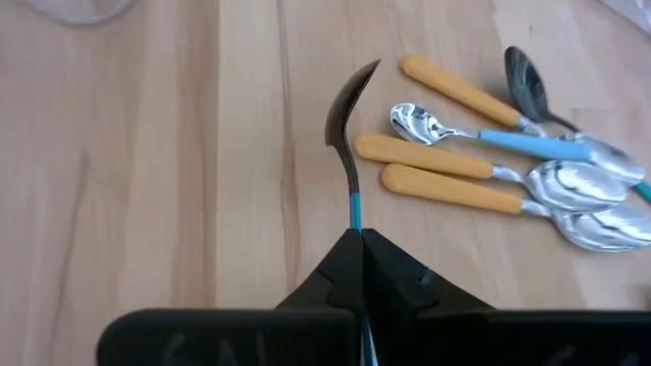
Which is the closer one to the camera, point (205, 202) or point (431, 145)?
point (205, 202)

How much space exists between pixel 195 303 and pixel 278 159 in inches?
3.68

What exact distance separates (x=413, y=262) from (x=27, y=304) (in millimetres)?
186

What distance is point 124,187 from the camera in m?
0.181

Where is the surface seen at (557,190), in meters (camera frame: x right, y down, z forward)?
(0.158, 0.004, 0.222)

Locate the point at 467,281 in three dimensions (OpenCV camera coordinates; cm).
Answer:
(8.8, 6.0, 20.3)

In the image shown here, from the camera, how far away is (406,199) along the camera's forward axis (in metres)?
0.213

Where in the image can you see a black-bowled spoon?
[339, 124]

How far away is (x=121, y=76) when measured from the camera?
0.202m

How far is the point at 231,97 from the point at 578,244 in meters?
0.255

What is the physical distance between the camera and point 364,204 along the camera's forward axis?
0.207 m

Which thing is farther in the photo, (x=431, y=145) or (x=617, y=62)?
(x=617, y=62)

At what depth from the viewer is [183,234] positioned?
0.590 feet

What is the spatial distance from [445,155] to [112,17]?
240 mm

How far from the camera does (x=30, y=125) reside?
0.182m

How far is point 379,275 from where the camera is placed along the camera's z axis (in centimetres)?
7.7

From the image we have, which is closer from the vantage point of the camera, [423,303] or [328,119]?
[423,303]

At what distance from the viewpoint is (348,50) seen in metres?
0.245
